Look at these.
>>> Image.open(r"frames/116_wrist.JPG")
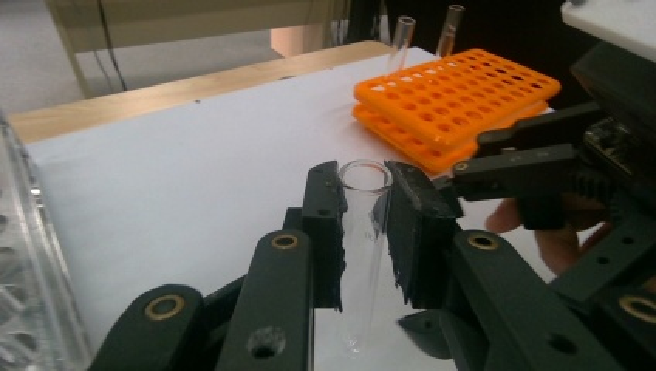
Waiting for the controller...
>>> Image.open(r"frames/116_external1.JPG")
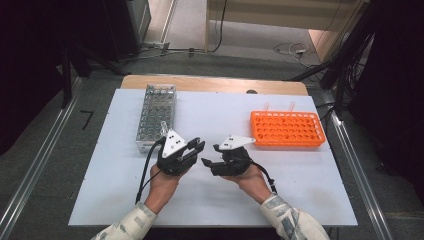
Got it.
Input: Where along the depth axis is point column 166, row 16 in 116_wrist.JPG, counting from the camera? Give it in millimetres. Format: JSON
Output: {"result_mm": 1305}
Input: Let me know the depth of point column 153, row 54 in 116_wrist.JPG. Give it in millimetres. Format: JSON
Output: {"result_mm": 2064}
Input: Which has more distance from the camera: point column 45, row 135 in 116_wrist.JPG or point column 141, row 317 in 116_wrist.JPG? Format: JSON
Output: {"result": "point column 45, row 135 in 116_wrist.JPG"}
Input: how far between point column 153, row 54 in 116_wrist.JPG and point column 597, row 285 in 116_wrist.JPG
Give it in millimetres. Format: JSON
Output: {"result_mm": 2433}
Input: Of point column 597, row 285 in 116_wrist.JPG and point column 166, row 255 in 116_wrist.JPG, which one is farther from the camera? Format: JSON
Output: {"result": "point column 166, row 255 in 116_wrist.JPG"}
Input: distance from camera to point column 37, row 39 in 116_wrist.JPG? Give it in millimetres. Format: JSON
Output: {"result_mm": 2098}
